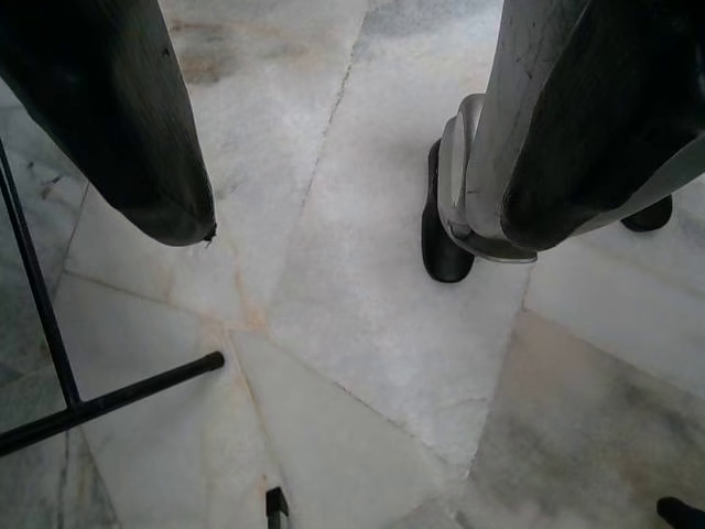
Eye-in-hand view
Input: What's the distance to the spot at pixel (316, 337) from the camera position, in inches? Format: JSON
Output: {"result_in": 22.1}
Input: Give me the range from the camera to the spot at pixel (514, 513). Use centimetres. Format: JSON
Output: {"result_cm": 52.5}
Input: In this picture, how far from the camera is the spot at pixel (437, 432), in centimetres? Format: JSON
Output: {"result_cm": 53.9}
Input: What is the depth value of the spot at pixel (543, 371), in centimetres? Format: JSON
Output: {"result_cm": 53.5}
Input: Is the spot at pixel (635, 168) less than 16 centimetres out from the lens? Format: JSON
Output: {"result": true}
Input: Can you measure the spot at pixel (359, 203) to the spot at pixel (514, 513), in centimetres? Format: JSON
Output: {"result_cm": 42.6}
